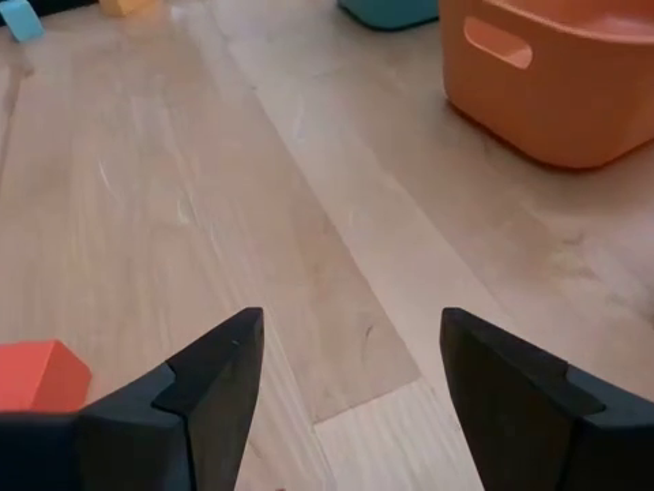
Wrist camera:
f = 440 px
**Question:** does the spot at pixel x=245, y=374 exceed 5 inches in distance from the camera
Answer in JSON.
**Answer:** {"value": false}

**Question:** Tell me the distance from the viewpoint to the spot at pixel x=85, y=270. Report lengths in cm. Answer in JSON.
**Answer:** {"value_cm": 22.9}

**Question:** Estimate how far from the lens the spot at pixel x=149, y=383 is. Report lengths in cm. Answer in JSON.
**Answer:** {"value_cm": 6.7}

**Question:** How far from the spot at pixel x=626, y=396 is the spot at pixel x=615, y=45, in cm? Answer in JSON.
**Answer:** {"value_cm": 17.0}

